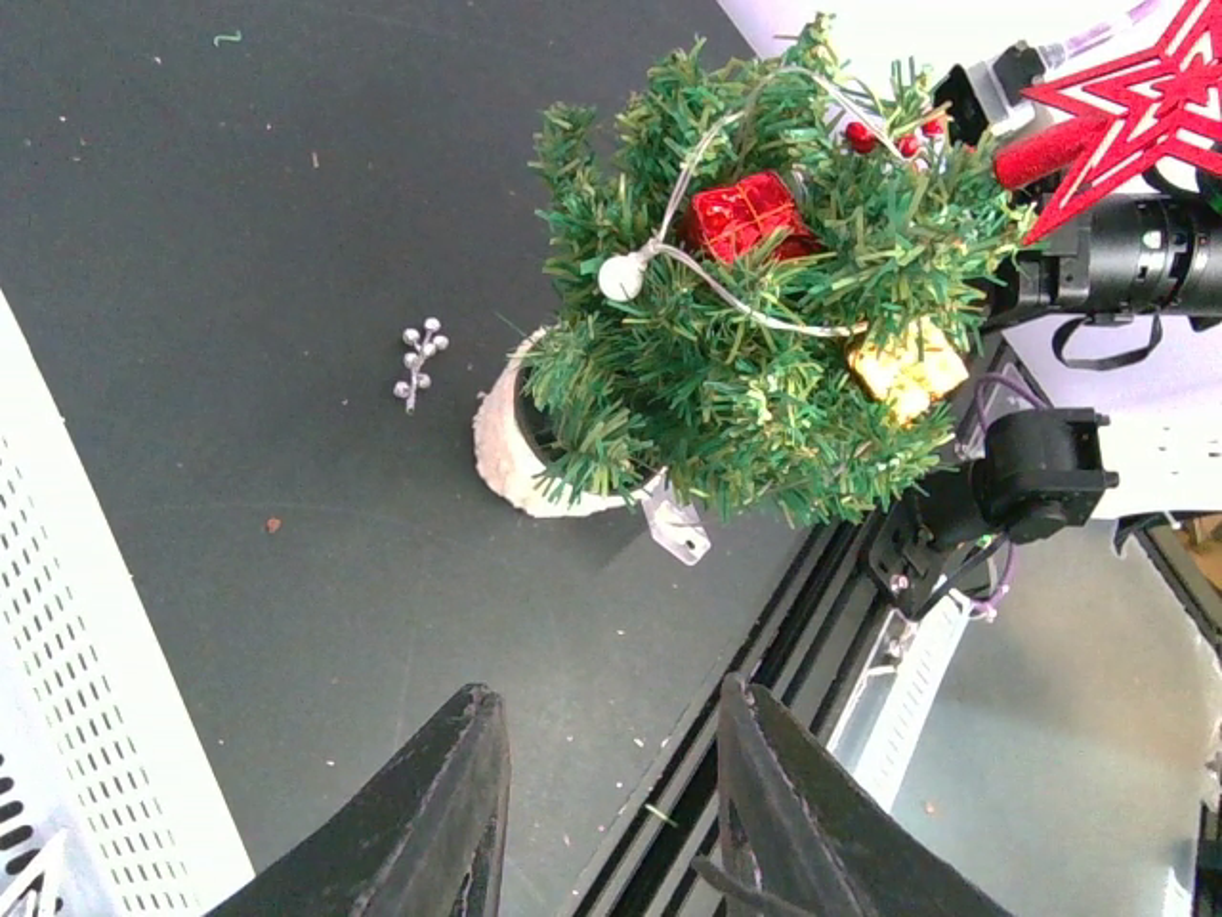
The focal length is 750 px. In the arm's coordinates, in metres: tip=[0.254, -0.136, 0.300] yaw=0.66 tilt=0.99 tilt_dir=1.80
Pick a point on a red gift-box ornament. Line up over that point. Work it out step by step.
Red gift-box ornament: at (736, 218)
Where the gripper would land: (263, 769)
Offset right in the picture: about 0.085 m
Offset up in the picture: about 0.170 m
Picture right, in the arm's axes = (cos(yaw), sin(yaw)) = (cos(0.66), sin(0.66)) = (0.790, 0.613)
Picture up, in the arm's axes = (-sin(yaw), cos(yaw)) = (-0.613, 0.790)
Move = offset right * picture right + offset up * picture up = 0.085 * (0.790, 0.613) + 0.170 * (-0.613, 0.790) = (-0.037, 0.186) m
New position = tip + move = (0.254, -0.136) + (-0.037, 0.186) = (0.217, 0.050) m
Length of the move = sqrt((-0.037)^2 + 0.186^2) = 0.190 m
Lined up before moving (within 0.02 m)? 0.190 >= 0.02, so no
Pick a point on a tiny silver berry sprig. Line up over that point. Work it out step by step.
Tiny silver berry sprig: at (426, 344)
Where the gripper would land: (263, 769)
Offset right in the picture: about 0.044 m
Offset up in the picture: about 0.223 m
Picture right, in the arm's axes = (cos(yaw), sin(yaw)) = (cos(0.66), sin(0.66)) = (0.790, 0.613)
Picture up, in the arm's axes = (-sin(yaw), cos(yaw)) = (-0.613, 0.790)
Move = offset right * picture right + offset up * picture up = 0.044 * (0.790, 0.613) + 0.223 * (-0.613, 0.790) = (-0.102, 0.203) m
New position = tip + move = (0.254, -0.136) + (-0.102, 0.203) = (0.152, 0.067) m
Length of the move = sqrt((-0.102)^2 + 0.203^2) = 0.227 m
Lined up before moving (within 0.02 m)? 0.227 >= 0.02, so no
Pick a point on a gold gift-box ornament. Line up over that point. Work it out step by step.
Gold gift-box ornament: at (905, 381)
Where the gripper would land: (263, 769)
Offset right in the picture: about 0.156 m
Offset up in the picture: about 0.127 m
Picture right, in the arm's axes = (cos(yaw), sin(yaw)) = (cos(0.66), sin(0.66)) = (0.790, 0.613)
Picture up, in the arm's axes = (-sin(yaw), cos(yaw)) = (-0.613, 0.790)
Move = offset right * picture right + offset up * picture up = 0.156 * (0.790, 0.613) + 0.127 * (-0.613, 0.790) = (0.045, 0.196) m
New position = tip + move = (0.254, -0.136) + (0.045, 0.196) = (0.299, 0.060) m
Length of the move = sqrt(0.045^2 + 0.196^2) = 0.201 m
Lined up before moving (within 0.02 m)? 0.201 >= 0.02, so no
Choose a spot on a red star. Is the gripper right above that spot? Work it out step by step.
Red star: at (1165, 86)
Where the gripper would land: (263, 769)
Offset right in the picture: about 0.133 m
Offset up in the picture: about 0.155 m
Picture right, in the arm's axes = (cos(yaw), sin(yaw)) = (cos(0.66), sin(0.66)) = (0.790, 0.613)
Picture up, in the arm's axes = (-sin(yaw), cos(yaw)) = (-0.613, 0.790)
Move = offset right * picture right + offset up * picture up = 0.133 * (0.790, 0.613) + 0.155 * (-0.613, 0.790) = (0.010, 0.204) m
New position = tip + move = (0.254, -0.136) + (0.010, 0.204) = (0.264, 0.068) m
Length of the move = sqrt(0.010^2 + 0.204^2) = 0.204 m
Lined up (within 0.02 m)? 0.204 >= 0.02, so no
